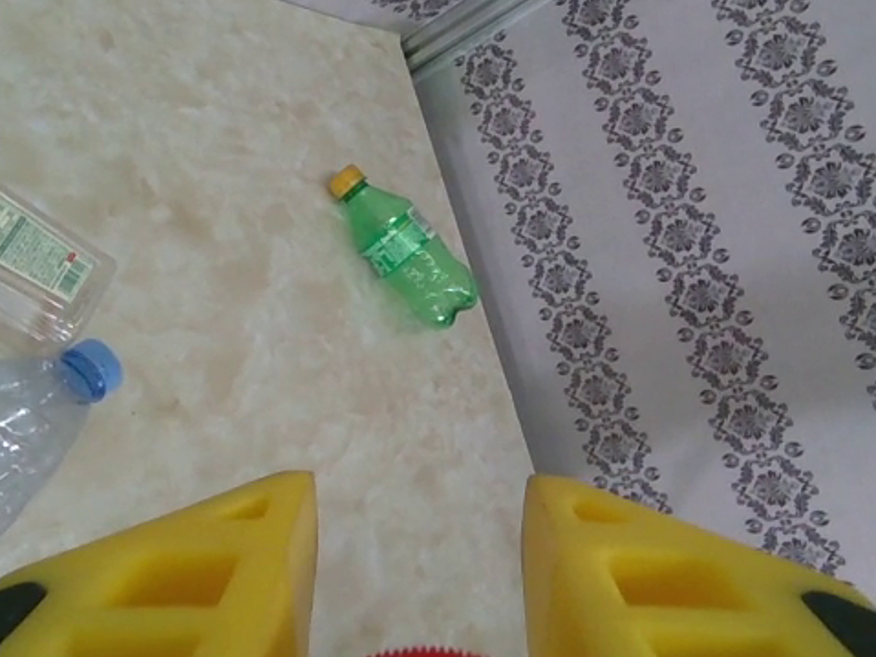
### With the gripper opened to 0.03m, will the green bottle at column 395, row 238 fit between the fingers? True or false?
False.

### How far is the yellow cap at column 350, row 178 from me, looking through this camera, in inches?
24.3in from the camera.

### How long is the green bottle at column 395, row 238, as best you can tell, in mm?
My estimate is 156mm.

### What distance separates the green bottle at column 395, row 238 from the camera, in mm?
It's roughly 600mm from the lens.

